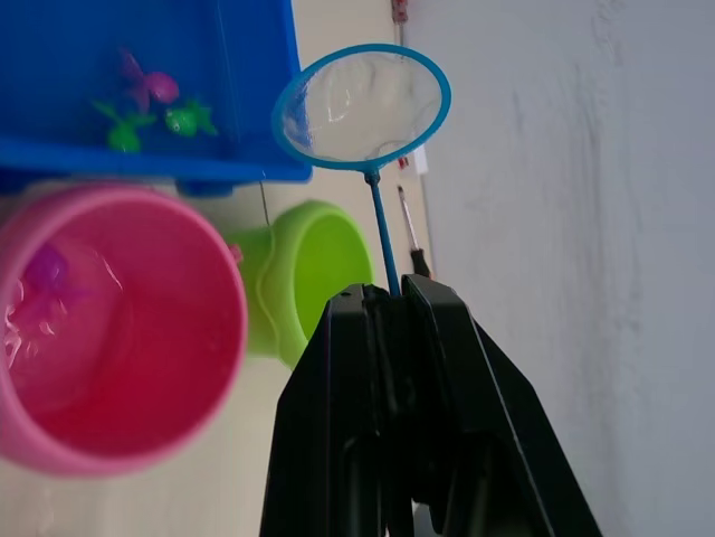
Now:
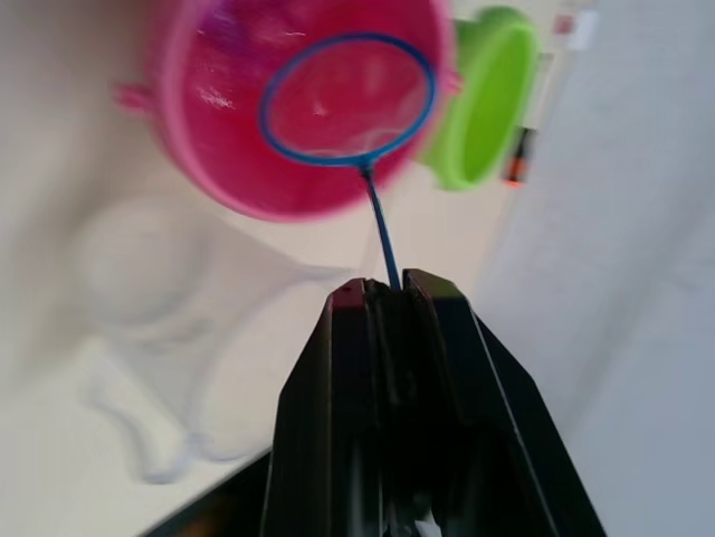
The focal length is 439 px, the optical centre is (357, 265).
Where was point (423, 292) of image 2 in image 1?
on the gripper
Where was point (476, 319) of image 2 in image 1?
on the gripper
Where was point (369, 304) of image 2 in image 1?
on the gripper
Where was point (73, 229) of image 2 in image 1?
out of view
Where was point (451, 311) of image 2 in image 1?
on the gripper
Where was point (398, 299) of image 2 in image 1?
on the gripper
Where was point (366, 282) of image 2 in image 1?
on the gripper
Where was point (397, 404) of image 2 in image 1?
on the gripper
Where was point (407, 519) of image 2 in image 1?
on the gripper
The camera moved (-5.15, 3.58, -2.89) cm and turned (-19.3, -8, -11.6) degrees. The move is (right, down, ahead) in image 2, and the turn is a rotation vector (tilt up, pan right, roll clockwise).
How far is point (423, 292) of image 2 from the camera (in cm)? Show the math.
Match in image 1: it moves with the camera, so can't triangulate
Depth by eye ≈ 7.3 cm
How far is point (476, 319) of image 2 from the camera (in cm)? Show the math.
Match in image 1: it moves with the camera, so can't triangulate
Depth by eye ≈ 6.9 cm
